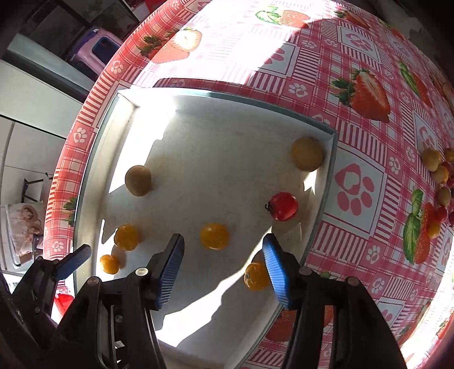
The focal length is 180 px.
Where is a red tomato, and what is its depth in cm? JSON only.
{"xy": [283, 205], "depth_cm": 11.8}
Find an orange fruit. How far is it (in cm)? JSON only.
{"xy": [256, 274], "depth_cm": 11.8}
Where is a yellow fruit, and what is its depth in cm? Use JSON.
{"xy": [126, 238], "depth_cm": 13.7}
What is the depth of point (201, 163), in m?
0.148
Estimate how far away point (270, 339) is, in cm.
12.6
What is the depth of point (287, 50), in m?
0.145
